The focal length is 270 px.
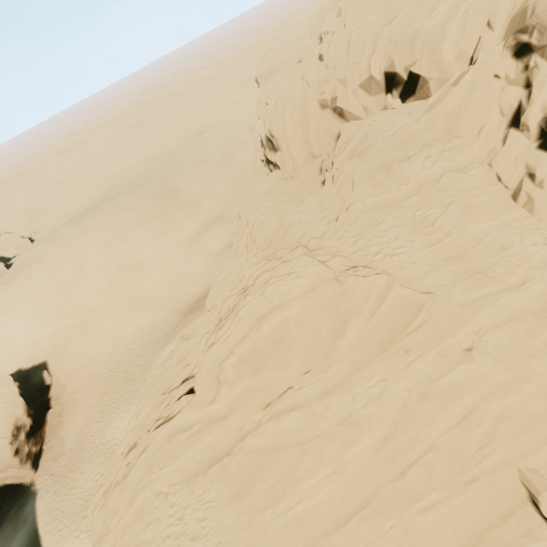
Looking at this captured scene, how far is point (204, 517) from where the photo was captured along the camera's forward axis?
11281 mm

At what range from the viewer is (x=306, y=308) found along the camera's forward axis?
37.5 feet

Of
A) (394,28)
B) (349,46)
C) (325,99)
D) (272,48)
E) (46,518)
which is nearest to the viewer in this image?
(394,28)

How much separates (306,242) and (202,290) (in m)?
20.1

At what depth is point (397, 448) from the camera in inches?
437

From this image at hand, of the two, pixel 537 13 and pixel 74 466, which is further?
pixel 74 466

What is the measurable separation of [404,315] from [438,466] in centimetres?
586

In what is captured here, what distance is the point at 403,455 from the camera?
35.8 ft

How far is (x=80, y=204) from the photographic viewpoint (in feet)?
260

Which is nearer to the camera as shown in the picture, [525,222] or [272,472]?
[272,472]

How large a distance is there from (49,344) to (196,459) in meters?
30.8

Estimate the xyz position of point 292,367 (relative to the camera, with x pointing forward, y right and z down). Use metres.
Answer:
(12.59, 0.89, 4.31)

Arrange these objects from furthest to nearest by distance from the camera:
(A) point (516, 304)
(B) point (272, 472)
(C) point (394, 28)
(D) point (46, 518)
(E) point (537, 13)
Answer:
(D) point (46, 518)
(C) point (394, 28)
(E) point (537, 13)
(B) point (272, 472)
(A) point (516, 304)

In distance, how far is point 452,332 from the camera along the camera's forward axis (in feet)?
34.7

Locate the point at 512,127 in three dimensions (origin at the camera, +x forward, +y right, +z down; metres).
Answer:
(14.79, 12.92, -7.88)

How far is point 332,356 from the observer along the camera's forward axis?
12203 mm

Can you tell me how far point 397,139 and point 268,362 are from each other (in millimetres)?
15885

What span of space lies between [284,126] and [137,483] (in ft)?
85.1

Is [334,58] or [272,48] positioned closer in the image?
[334,58]

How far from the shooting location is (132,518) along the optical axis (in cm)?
1249

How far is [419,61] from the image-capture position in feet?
53.7

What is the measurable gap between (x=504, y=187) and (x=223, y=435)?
19.6 metres

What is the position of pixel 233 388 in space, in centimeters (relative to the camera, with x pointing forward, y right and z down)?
(1254, -182, 527)
